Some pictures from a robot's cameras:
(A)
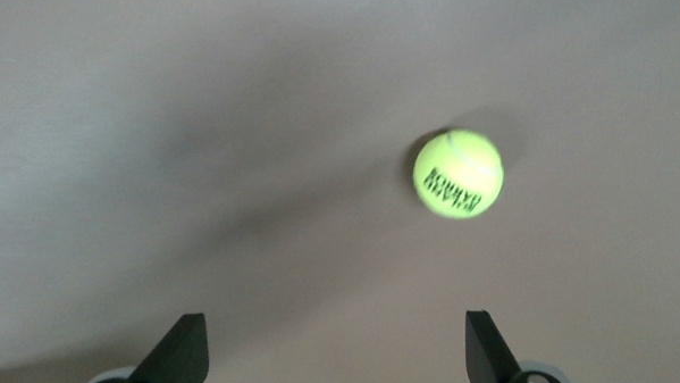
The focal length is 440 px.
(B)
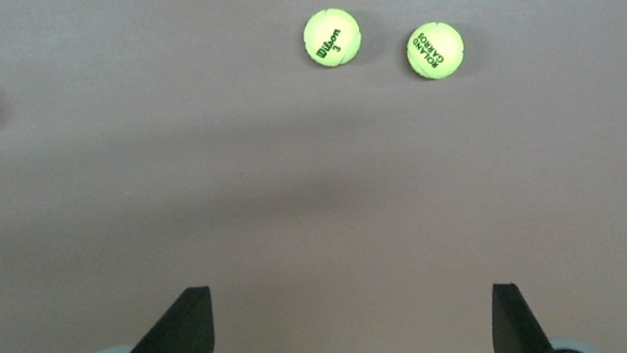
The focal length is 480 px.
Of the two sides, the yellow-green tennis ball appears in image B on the right.
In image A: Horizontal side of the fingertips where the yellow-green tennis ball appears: right
